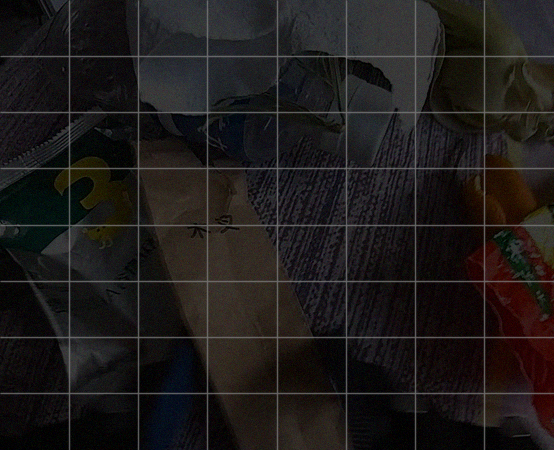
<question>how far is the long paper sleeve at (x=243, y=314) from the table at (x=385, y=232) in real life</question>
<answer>2.6 inches or so.</answer>
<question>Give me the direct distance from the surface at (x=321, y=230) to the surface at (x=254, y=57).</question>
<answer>About 2.9 inches apart.</answer>
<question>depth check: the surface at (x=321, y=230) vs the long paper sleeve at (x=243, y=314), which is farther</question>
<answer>I'd go with the surface at (x=321, y=230).</answer>
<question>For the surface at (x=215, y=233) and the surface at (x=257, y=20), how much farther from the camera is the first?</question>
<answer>1.3 inches behind.</answer>
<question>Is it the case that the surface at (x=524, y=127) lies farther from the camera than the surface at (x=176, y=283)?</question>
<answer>yes</answer>
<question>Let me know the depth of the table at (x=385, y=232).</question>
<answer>That's 5.6 inches.</answer>
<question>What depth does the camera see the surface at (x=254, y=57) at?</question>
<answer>I'd say 3.6 inches.</answer>
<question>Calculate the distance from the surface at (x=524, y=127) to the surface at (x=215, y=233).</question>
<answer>Estimated: 6.0 inches.</answer>
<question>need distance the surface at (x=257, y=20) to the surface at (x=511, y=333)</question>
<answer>Straight line: 4.7 inches.</answer>
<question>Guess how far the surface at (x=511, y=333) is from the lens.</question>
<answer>About 3.6 inches from the camera.</answer>
